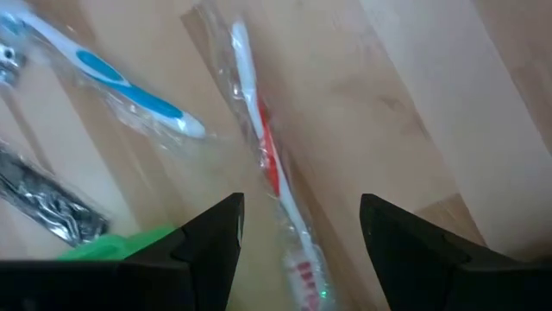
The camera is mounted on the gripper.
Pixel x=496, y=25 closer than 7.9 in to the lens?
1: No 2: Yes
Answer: 2: Yes
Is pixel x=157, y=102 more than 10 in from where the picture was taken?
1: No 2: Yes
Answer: 1: No
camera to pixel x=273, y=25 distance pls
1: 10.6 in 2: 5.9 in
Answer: 2: 5.9 in
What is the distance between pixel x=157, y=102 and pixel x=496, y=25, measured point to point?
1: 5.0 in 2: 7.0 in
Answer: 2: 7.0 in
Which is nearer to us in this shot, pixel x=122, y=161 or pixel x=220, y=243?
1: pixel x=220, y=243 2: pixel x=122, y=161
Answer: 1: pixel x=220, y=243
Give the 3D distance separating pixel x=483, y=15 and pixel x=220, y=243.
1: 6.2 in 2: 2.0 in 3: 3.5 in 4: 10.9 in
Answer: 1: 6.2 in
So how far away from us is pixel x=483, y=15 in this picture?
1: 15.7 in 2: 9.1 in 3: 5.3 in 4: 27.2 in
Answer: 3: 5.3 in
